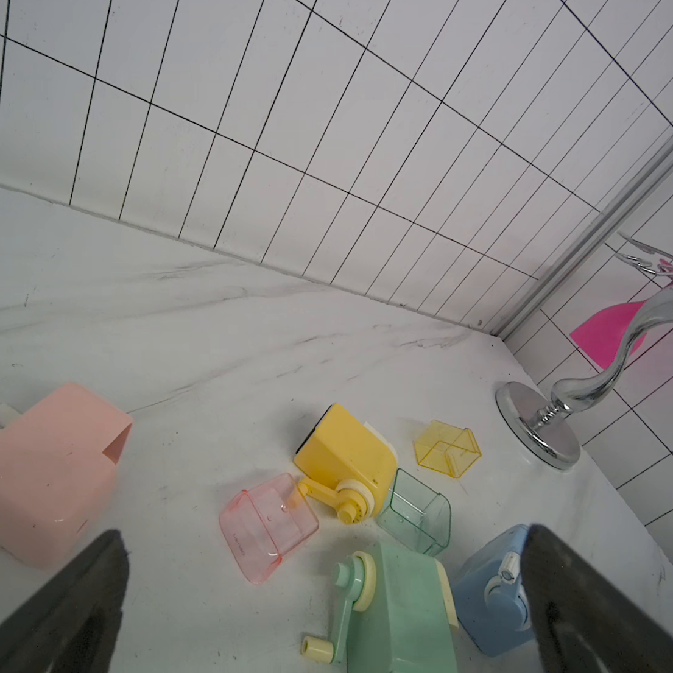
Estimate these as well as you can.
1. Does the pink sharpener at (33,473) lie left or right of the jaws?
Left
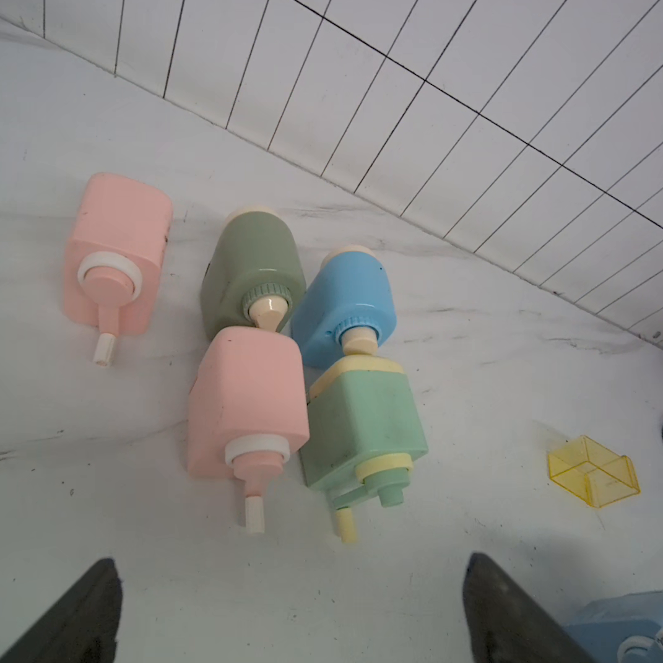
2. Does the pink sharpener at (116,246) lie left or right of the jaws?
Left
